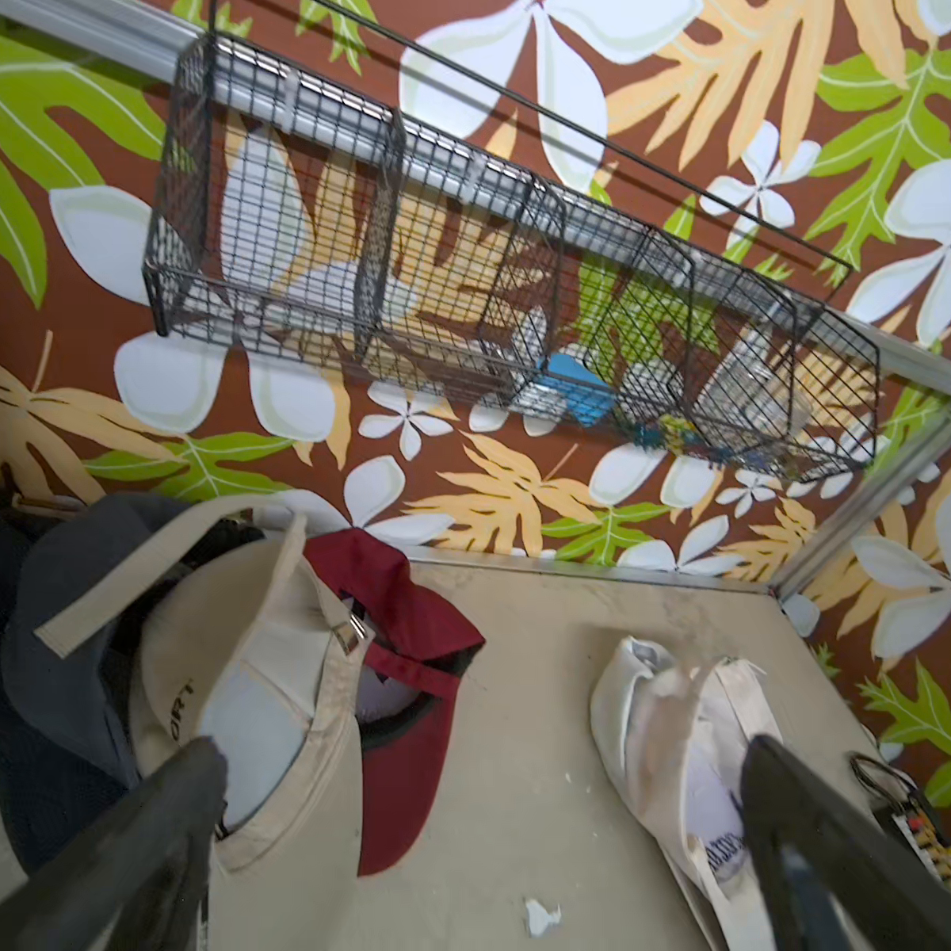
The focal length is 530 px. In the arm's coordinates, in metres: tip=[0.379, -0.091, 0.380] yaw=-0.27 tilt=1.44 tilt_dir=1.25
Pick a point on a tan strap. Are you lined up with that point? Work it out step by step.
Tan strap: at (128, 593)
Where the gripper would land if lowered vertically: below the picture
Gap right in the picture ≈ -0.129 m
Gap up in the picture ≈ 0.140 m
Picture right, in the arm's axes = (cos(yaw), sin(yaw)) = (cos(-0.27), sin(-0.27)) = (0.964, -0.267)
Picture up, in the arm's axes = (-sin(yaw), cos(yaw)) = (0.267, 0.964)
Move = gap right × picture right + gap up × picture up = -0.129 × (0.964, -0.267) + 0.140 × (0.267, 0.964) = (-0.087, 0.169) m
New position = tip + move = (0.379, -0.091) + (-0.087, 0.169) = (0.292, 0.078) m
Length of the move = √((-0.087)² + 0.169²) = 0.190 m
Lined up (within 0.02 m)? 0.190 ≥ 0.02, so no
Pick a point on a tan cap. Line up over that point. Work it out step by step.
Tan cap: at (268, 684)
Where the gripper would land if lowered vertically: below the picture
Gap right in the picture ≈ -0.055 m
Gap up in the picture ≈ 0.184 m
Picture right, in the arm's axes = (cos(yaw), sin(yaw)) = (cos(-0.27), sin(-0.27)) = (0.964, -0.267)
Picture up, in the arm's axes = (-sin(yaw), cos(yaw)) = (0.267, 0.964)
Move = gap right × picture right + gap up × picture up = -0.055 × (0.964, -0.267) + 0.184 × (0.267, 0.964) = (-0.004, 0.192) m
New position = tip + move = (0.379, -0.091) + (-0.004, 0.192) = (0.375, 0.101) m
Length of the move = √((-0.004)² + 0.192²) = 0.192 m
Already lined up (within 0.02 m)? 0.192 ≥ 0.02, so no
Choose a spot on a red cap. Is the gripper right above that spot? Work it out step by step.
Red cap: at (406, 658)
Where the gripper would land if lowered vertically: below the picture
Gap right in the picture ≈ 0.045 m
Gap up in the picture ≈ 0.235 m
Picture right, in the arm's axes = (cos(yaw), sin(yaw)) = (cos(-0.27), sin(-0.27)) = (0.964, -0.267)
Picture up, in the arm's axes = (-sin(yaw), cos(yaw)) = (0.267, 0.964)
Move = gap right × picture right + gap up × picture up = 0.045 × (0.964, -0.267) + 0.235 × (0.267, 0.964) = (0.106, 0.215) m
New position = tip + move = (0.379, -0.091) + (0.106, 0.215) = (0.485, 0.124) m
Length of the move = √(0.106² + 0.215²) = 0.240 m
Lined up (within 0.02 m)? 0.240 ≥ 0.02, so no
